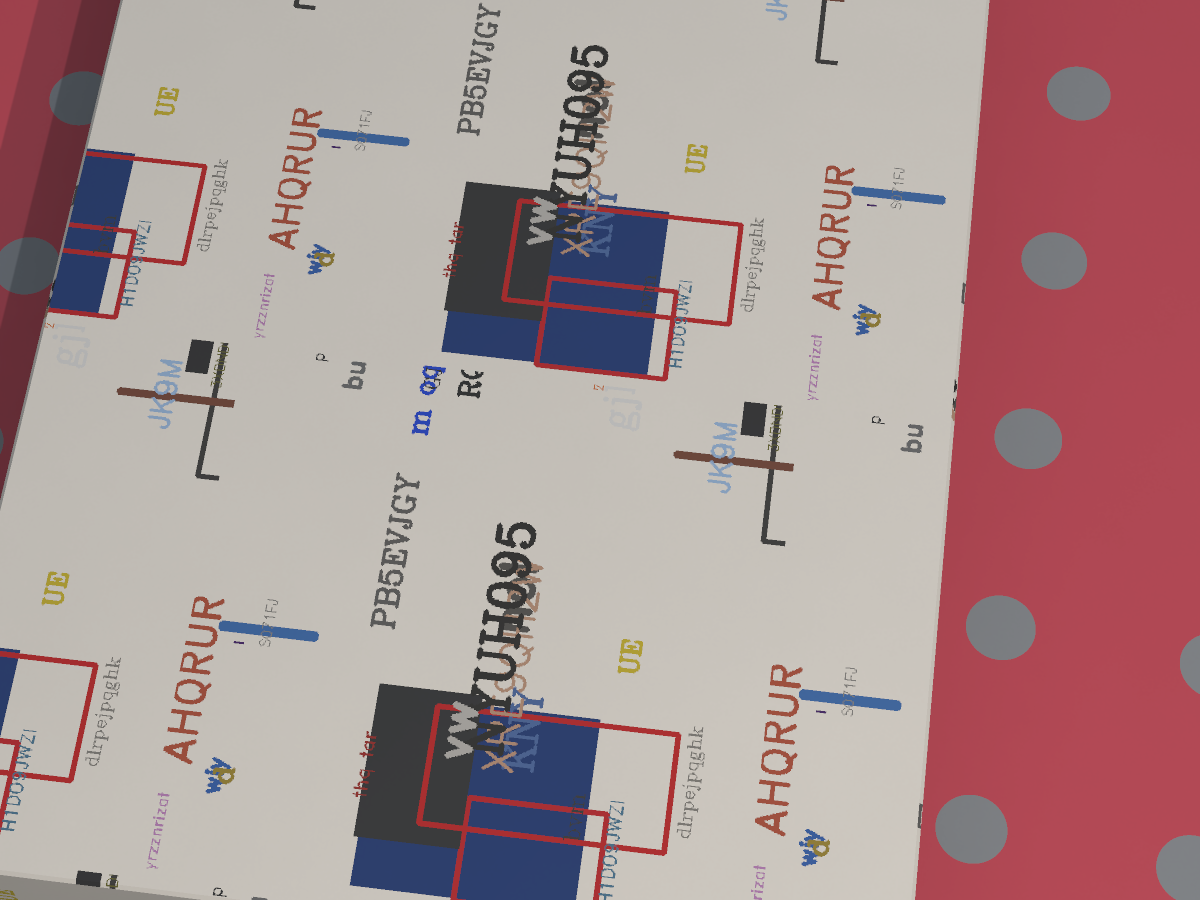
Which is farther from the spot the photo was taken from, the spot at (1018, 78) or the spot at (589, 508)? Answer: the spot at (1018, 78)
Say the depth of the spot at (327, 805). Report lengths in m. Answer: 0.60 metres
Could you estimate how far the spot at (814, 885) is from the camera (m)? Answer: 0.59 metres
